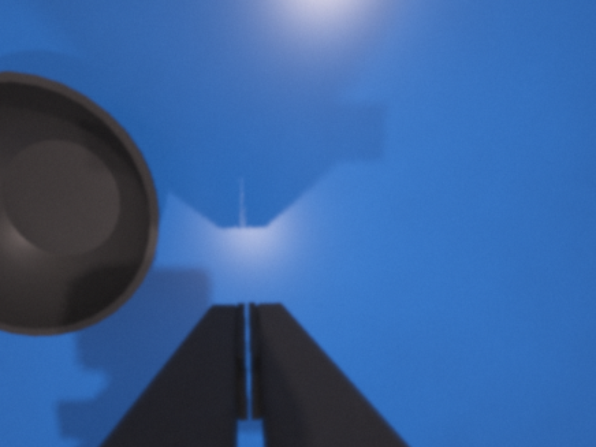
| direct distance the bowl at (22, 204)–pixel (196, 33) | 9.6 cm |
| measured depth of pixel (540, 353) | 20.5 cm |
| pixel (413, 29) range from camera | 16.5 cm |
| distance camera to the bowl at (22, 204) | 15.6 cm |
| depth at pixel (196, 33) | 15.5 cm |
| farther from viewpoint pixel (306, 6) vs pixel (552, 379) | pixel (552, 379) |
